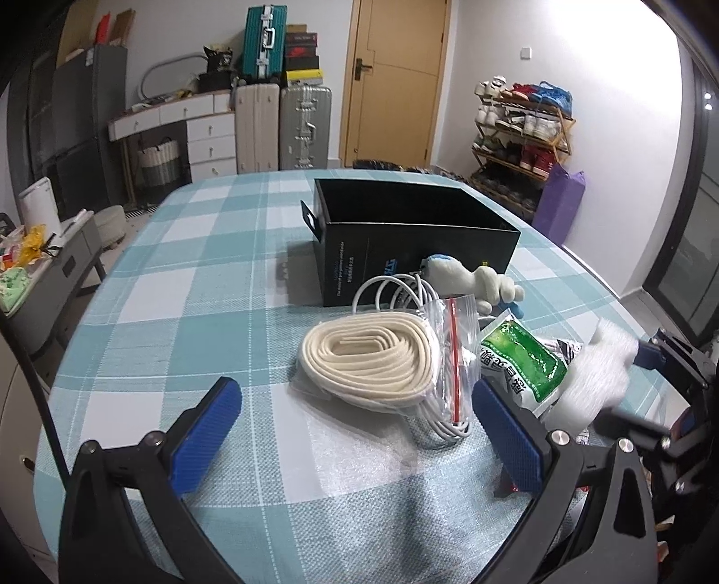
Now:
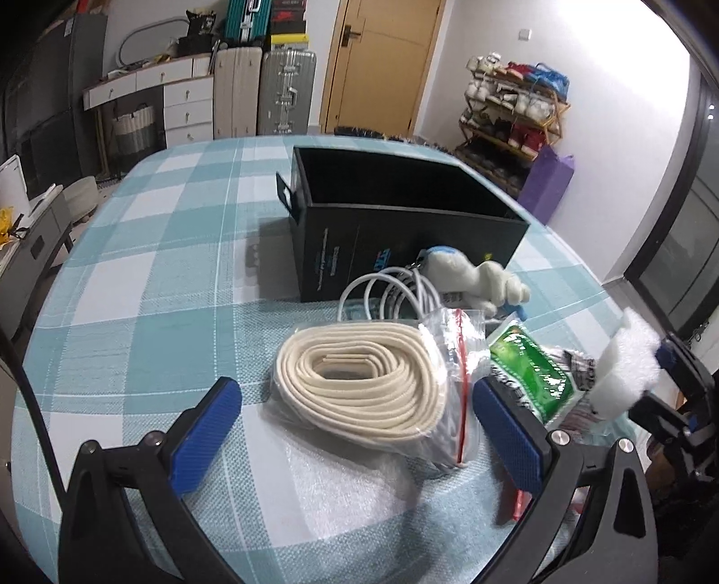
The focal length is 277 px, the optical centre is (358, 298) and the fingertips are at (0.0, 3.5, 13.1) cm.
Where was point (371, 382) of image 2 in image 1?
[377, 355]
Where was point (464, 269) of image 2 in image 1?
[459, 273]
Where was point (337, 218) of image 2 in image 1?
[351, 233]
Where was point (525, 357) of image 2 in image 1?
[519, 345]
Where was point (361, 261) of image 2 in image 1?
[372, 269]
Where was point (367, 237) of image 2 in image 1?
[377, 249]
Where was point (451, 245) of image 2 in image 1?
[448, 254]
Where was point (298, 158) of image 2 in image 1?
[318, 187]
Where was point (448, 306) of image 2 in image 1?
[443, 299]
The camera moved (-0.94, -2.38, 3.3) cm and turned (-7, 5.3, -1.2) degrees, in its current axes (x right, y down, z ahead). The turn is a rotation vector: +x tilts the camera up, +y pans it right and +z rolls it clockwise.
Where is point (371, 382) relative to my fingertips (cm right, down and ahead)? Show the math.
In image 1: (377, 355)
Lens distortion: small
With the camera's turn undone = (377, 355) rotated by (7, -5.3, 1.2) degrees = (350, 320)
Disparity in y = 320 − 382 = -62 px
Pixels from centre = 320 − 298 = 22 px
Depth = (focal length × move down − pixels from centre × move ahead) / disparity = (277 × (-2.38) − 22 × 3.3) / (-62) = (-659.26 − 72.6) / (-62) = -731.86 / (-62) = 11.8 cm
Right of the camera = (x − centre x) × depth / focal length = (371 − 358) × 11.8 / 277 = 0.6 cm
Down from the camera = (y − centre y) × depth / focal length = (382 − 298) × 11.8 / 277 = 3.6 cm
Offset = (right, down, depth) − fingertips = (0.6, 3.6, 11.8) − (0.0, 3.5, 13.1) = (0.6, 0.1, -1.3) cm
If I closed now, would that point be between the fingertips? yes
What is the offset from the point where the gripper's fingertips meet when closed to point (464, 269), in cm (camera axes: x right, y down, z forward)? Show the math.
In image 1: (459, 273)
Lens distortion: small
With the camera's turn undone = (459, 273) rotated by (7, -5.3, 1.2) degrees = (433, 241)
Disparity in x = 433 − 464 = -31 px
Pixels from centre = 433 − 358 = 75 px
Depth = (focal length × move right − pixels from centre × move ahead) / disparity = (277 × (-0.94) − 75 × 3.3) / (-31) = (-260.38 − 247.5) / (-31) = -507.88 / (-31) = 16.4 cm
Right of the camera ≈ 6.6 cm
Down from the camera ≈ -1.9 cm
Offset = (right, down, depth) − fingertips = (6.6, -1.9, 16.4) − (0.0, 3.5, 13.1) = (6.6, -5.4, 3.3) cm
If I closed now, would that point be between the fingertips? no
